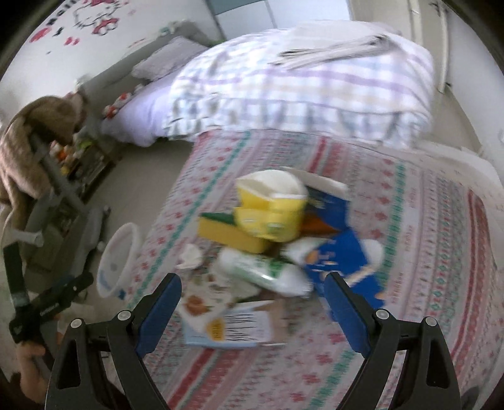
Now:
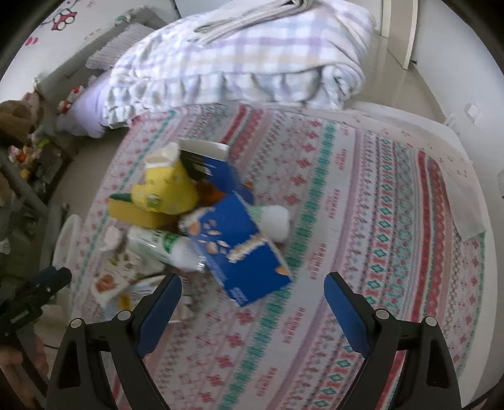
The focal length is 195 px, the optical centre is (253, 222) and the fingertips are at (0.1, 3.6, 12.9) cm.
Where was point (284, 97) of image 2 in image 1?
[365, 135]
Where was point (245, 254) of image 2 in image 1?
[355, 282]
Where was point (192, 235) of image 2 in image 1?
[307, 264]
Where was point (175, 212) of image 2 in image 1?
[284, 240]
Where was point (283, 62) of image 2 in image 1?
[369, 103]
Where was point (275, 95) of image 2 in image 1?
[356, 131]
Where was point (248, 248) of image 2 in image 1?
[358, 277]
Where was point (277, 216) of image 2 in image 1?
[375, 249]
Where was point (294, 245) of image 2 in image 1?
[380, 274]
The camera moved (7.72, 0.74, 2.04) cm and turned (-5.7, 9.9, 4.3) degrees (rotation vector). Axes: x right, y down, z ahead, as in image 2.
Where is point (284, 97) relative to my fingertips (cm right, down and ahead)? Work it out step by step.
In image 1: (365, 135)
Lens distortion: too large to triangulate
Depth ~ 24.5 cm
Right of the camera ~ 4.6 cm
Down from the camera ~ -18.6 cm
Offset = (right, down, depth) - fingertips = (4.6, -18.6, 24.5) - (0.1, 3.6, 12.9) = (4.5, -22.2, 11.6) cm
Is that point where the fingertips would close? no
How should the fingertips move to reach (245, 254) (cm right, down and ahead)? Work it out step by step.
In image 1: (355, 282)
Lens distortion: too large to triangulate
Depth ~ 16.0 cm
Right of the camera = (x - centre x) * depth / focal length = (245 - 253) * 16.0 / 195 = -0.7 cm
Down from the camera = (y - centre y) * depth / focal length = (254 - 222) * 16.0 / 195 = 2.6 cm
Offset = (right, down, depth) - fingertips = (-0.7, 2.6, 16.0) - (0.1, 3.6, 12.9) = (-0.8, -1.0, 3.1) cm
Is that point where the fingertips would close? no
